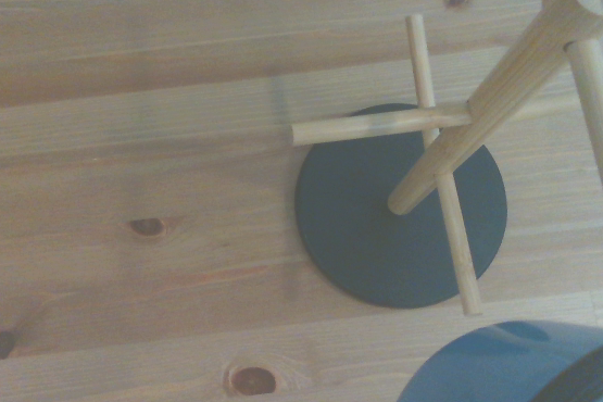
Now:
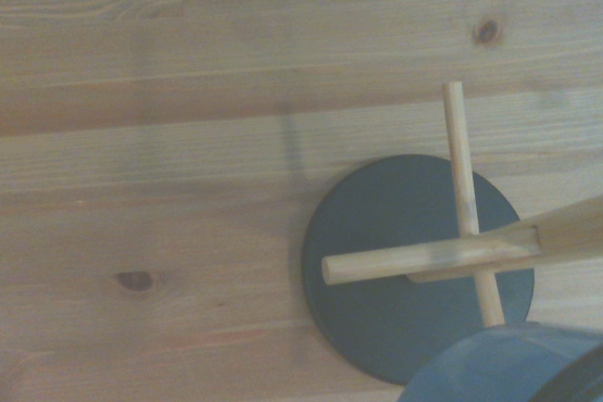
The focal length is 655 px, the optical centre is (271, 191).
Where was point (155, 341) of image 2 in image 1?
[167, 280]
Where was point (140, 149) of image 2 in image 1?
[148, 111]
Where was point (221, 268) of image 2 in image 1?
[224, 213]
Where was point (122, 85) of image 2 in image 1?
[130, 55]
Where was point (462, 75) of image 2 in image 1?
[435, 35]
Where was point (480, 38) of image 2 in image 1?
[451, 3]
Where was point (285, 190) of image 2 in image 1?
[280, 142]
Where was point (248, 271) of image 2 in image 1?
[249, 214]
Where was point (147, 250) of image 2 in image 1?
[156, 199]
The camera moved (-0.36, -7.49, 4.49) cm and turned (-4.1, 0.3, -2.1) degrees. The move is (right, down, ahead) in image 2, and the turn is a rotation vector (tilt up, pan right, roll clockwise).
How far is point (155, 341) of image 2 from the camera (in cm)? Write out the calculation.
Same point in image 1: (167, 280)
Lens distortion: small
Without the rotation = (167, 280) rotated by (4.1, -0.3, 2.1) degrees = (162, 229)
Shift in y = 229 - 341 = -112 px
Pixels from centre = 229 - 191 = 38 px
Depth = (focal length · move down - pixels from centre · move ahead) / shift = (655 · (-7.49) - 38 · 4.49) / (-112) = (-4905.95 - 170.62) / (-112) = -5076.57 / (-112) = 45.3 cm
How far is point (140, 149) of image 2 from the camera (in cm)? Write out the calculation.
Same point in image 1: (148, 111)
Lens distortion: small
Without the rotation = (148, 111) rotated by (4.1, -0.3, 2.1) degrees = (147, 58)
Shift in y = 58 - 149 = -91 px
Pixels from centre = 58 - 191 = -133 px
Depth = (focal length · move down - pixels from centre · move ahead) / shift = (655 · (-7.49) - (-133) · 4.49) / (-91) = (-4905.95 - (-597.17)) / (-91) = -4308.78 / (-91) = 47.3 cm
